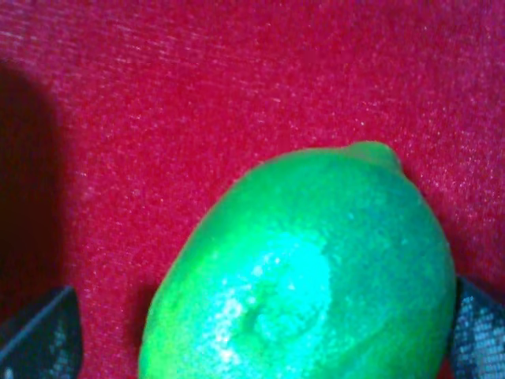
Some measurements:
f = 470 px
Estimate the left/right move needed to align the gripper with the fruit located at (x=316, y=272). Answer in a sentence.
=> The lateral move that lines the hand up with the fruit located at (x=316, y=272) is 0.8 centimeters to the right.
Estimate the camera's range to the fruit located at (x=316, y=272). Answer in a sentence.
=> The z-distance from the camera to the fruit located at (x=316, y=272) is 9.5 centimeters.
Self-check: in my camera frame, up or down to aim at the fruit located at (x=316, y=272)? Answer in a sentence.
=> Per the wrist feed, pointing the jaws at the fruit located at (x=316, y=272) needs a move up.
